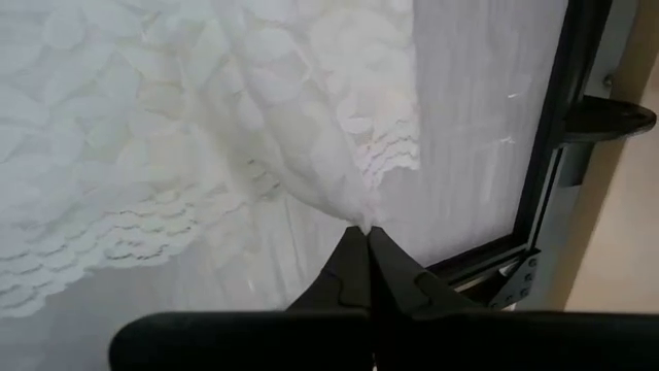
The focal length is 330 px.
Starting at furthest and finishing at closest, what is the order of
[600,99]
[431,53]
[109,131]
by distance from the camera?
1. [600,99]
2. [431,53]
3. [109,131]

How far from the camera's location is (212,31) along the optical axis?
13.9 cm

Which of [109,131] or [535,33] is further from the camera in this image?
[535,33]

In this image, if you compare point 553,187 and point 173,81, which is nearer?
point 173,81

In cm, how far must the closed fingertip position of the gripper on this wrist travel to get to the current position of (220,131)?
9.1

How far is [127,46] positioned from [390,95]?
132 mm

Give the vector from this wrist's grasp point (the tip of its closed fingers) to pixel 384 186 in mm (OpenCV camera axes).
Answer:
(25, -19, 112)

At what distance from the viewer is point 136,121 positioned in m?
0.14

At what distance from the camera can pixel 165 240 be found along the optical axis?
16.9cm

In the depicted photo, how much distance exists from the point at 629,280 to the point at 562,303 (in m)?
0.15

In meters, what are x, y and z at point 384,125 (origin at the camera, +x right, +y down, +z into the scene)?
(0.032, -0.037, 0.200)

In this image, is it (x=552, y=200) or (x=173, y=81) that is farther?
(x=552, y=200)

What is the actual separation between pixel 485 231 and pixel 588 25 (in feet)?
0.57

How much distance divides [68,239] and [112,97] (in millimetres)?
69

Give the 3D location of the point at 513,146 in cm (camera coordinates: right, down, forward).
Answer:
(14.8, -3.3, 26.8)

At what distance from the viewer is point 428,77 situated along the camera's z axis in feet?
0.66

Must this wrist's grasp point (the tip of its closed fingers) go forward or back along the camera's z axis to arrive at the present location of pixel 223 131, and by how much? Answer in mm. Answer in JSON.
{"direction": "forward", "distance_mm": 49}

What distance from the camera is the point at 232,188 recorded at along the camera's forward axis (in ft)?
0.57

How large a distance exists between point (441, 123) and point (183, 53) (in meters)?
0.16

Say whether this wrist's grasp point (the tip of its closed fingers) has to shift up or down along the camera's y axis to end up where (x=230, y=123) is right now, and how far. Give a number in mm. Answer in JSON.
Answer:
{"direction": "up", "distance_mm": 48}

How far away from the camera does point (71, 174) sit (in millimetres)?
139

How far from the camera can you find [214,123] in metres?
0.15

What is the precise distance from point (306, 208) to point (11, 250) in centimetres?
13.6

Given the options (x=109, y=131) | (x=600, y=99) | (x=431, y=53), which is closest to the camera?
(x=109, y=131)

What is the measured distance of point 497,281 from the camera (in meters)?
0.32

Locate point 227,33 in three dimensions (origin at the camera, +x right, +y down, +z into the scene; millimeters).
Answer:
(-44, -65, 140)

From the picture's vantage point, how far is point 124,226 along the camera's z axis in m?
0.16
